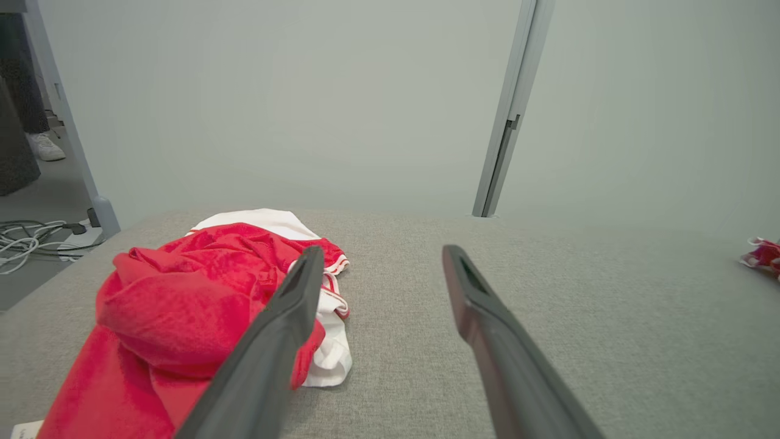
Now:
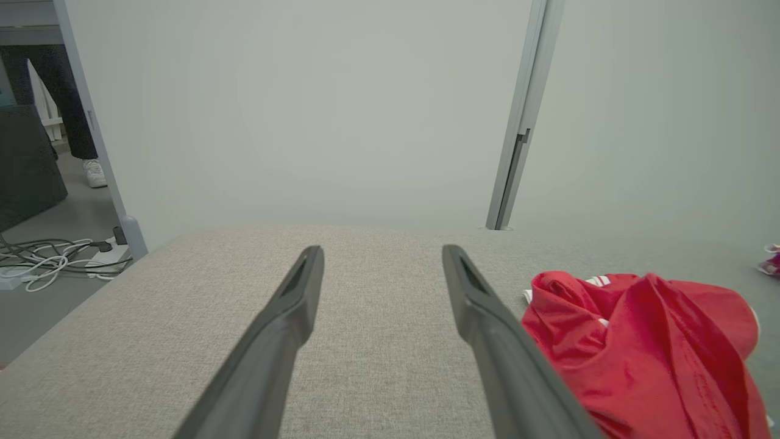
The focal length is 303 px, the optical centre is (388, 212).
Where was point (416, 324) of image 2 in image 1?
[393, 312]
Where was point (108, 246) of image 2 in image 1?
[82, 228]
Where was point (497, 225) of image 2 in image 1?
[484, 211]
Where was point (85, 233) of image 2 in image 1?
[58, 215]
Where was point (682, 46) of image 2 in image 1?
[675, 36]
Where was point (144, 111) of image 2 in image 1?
[115, 85]
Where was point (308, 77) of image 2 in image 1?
[290, 52]
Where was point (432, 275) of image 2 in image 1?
[413, 261]
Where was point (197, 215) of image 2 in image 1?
[173, 197]
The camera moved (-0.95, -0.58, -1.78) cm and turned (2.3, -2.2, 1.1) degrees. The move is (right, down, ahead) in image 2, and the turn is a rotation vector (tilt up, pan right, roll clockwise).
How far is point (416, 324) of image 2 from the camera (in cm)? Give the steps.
Match in image 1: (393, 312)
Lens distortion: small
Without the rotation = (393, 312) rotated by (-2.3, 2.2, -1.1) degrees = (407, 326)
Disparity in x = 407 - 416 = -9 px, too small to triangulate
Depth by eye: about 28.1 cm
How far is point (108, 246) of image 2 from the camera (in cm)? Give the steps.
Match in image 1: (82, 228)
Lens distortion: too large to triangulate
Depth by eye: about 103.1 cm
